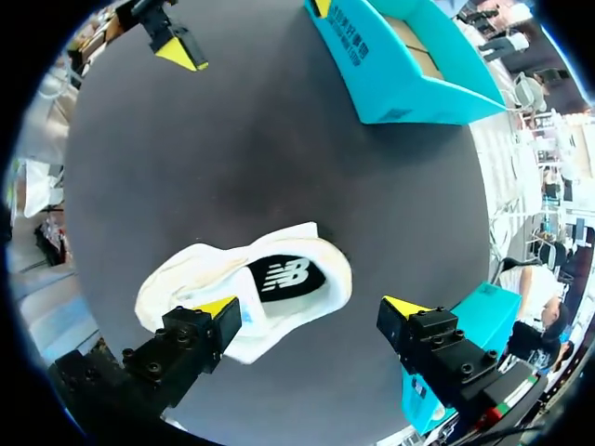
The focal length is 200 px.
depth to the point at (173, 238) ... 22.3 centimeters
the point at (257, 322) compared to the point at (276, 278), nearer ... the point at (257, 322)
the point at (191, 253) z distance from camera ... 20.5 centimeters
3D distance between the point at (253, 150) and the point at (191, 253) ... 15.3 centimeters
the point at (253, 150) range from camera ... 23.7 centimeters
